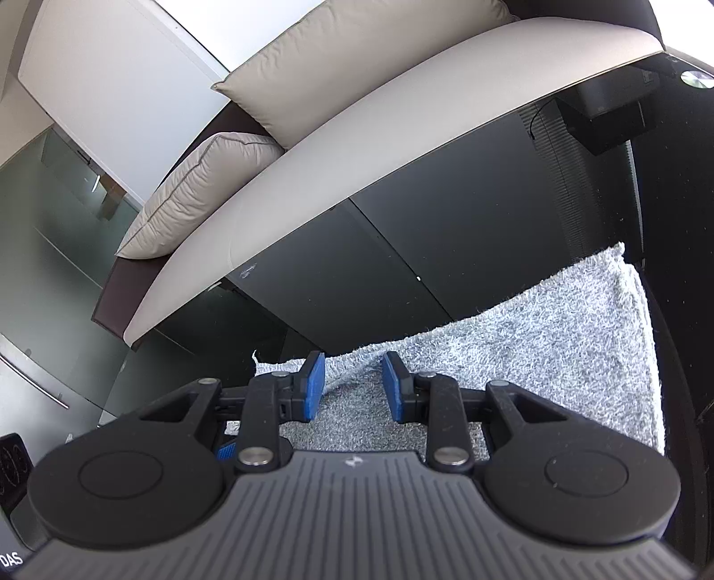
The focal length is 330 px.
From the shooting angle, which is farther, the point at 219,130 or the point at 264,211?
the point at 219,130

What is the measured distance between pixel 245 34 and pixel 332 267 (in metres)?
1.337

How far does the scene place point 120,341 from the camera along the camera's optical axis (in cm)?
255.3

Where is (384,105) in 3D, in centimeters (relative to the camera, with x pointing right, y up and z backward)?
(6.9, 40.7, -68.5)

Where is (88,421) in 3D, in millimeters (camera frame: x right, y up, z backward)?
(-2251, -1177, -1943)

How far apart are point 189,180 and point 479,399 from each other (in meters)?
1.274

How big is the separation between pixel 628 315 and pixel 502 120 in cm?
23.5

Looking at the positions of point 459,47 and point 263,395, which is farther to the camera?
point 459,47

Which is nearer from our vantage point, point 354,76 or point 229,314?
point 229,314

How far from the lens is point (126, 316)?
54.28 inches

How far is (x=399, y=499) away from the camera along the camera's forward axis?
0.154 ft

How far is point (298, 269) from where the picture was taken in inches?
13.49

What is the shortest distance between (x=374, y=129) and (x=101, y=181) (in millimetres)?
3794

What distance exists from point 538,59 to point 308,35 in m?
0.707

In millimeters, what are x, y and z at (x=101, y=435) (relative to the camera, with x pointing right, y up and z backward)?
(-55, -33, -51)

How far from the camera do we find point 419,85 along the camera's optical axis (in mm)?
634

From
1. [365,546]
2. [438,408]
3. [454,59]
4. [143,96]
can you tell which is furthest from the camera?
[143,96]

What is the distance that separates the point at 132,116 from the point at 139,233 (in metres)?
0.652

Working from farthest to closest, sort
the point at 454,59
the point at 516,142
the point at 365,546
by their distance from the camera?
the point at 454,59 > the point at 516,142 > the point at 365,546

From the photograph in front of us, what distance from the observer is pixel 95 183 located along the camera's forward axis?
2.800 meters

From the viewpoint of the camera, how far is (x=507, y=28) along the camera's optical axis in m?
0.613

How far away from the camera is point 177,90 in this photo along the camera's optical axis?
120.4 cm

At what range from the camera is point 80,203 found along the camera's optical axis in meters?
2.584
